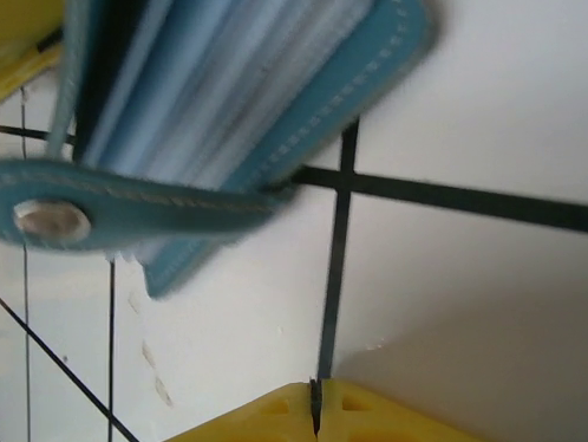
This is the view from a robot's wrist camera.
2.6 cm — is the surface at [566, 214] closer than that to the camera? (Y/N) N
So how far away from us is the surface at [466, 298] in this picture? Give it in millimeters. 73
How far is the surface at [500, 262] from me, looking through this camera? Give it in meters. 0.070
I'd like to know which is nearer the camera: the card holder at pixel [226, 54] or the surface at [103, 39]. card holder at pixel [226, 54]
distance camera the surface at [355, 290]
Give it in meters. 0.089
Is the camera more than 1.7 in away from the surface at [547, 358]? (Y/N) Y
